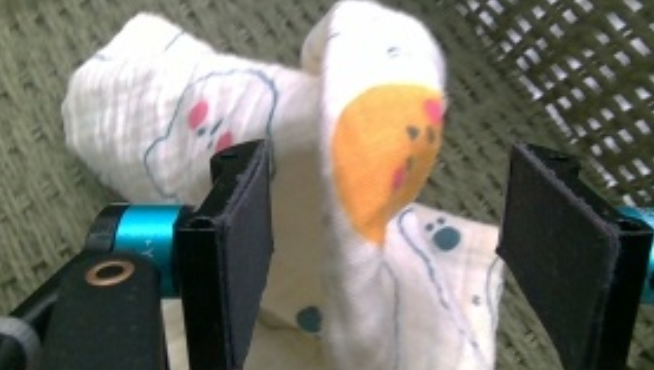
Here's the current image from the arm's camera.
Does pixel [3, 220] fall at a range of less than 0.4m from the camera? Answer yes or no.
Answer:
yes
the depth at pixel [50, 144]?
Answer:
0.198m
Find how much deeper pixel [437, 208] is than pixel [112, 293] in this image.
Answer:
0.147m
Looking at this photo, what's the depth of pixel [445, 166]?
Answer:
0.219m
Work out how far pixel [1, 109] is from the camera's viewpoint.
Answer:
0.200m
Say the depth of pixel [544, 36].
Answer:
0.213m
how far is pixel [1, 109] from pixel [50, 144] in real life
Answer:
0.025m
